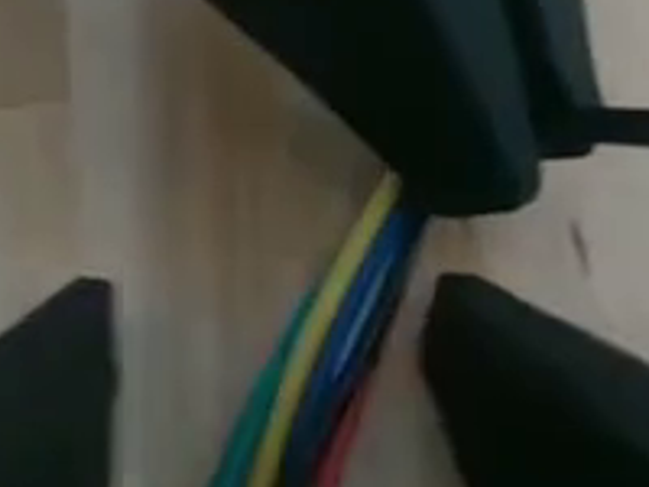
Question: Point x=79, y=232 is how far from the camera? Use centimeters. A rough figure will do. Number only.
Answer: 11

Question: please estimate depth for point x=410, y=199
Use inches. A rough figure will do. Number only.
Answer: 4

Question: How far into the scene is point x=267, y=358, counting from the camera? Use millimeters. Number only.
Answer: 110

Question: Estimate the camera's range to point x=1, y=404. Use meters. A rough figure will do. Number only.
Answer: 0.07

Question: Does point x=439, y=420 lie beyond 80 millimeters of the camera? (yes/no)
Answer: yes

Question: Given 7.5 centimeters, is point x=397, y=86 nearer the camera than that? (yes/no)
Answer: no

